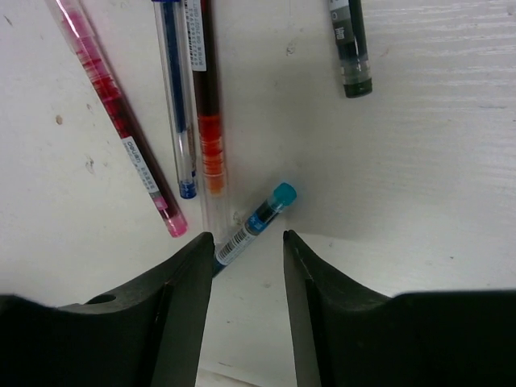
Drawing a vertical line through the blue-capped pen at (171, 19), how many of the pink pen at (70, 18) and the blue-capped pen at (171, 19) lie strictly to its right in the picture: one or none?
(A) one (B) none
=> (B) none
Does the pink pen at (70, 18) lie within pixel columns 0 to width / 2?
(A) yes (B) no
=> (A) yes
